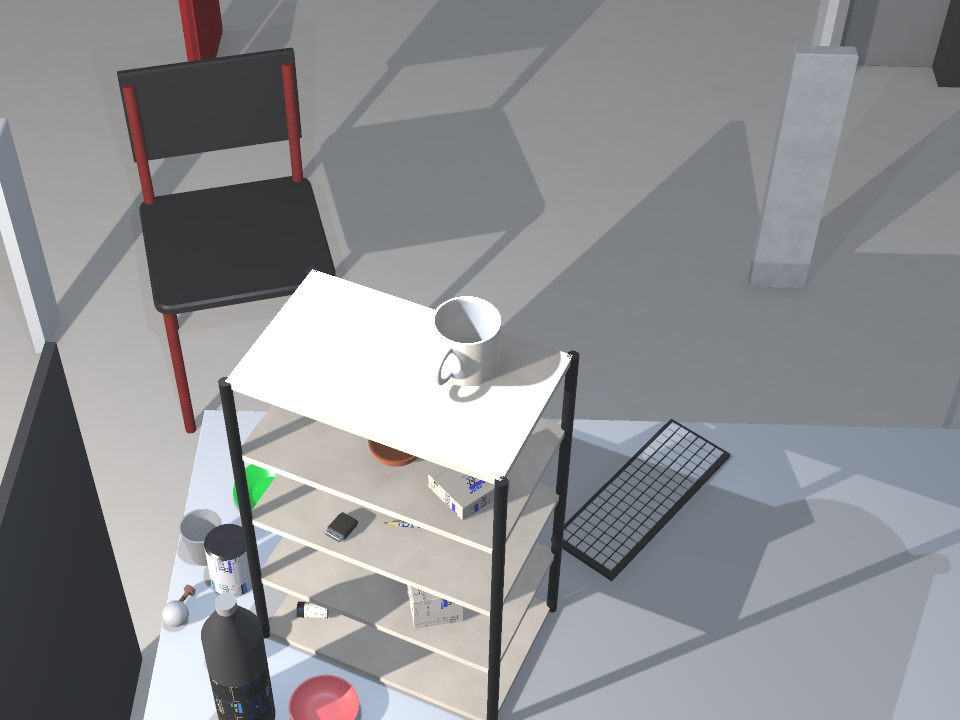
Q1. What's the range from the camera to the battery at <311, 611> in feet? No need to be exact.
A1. 8 feet

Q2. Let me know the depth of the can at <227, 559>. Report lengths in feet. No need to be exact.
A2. 8 feet

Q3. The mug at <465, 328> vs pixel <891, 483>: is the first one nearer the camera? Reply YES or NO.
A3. YES

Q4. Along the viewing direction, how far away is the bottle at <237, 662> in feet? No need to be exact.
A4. 7 feet

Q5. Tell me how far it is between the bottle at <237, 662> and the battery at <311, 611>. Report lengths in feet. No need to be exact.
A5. 1 foot

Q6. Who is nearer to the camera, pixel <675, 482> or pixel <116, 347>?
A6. pixel <675, 482>

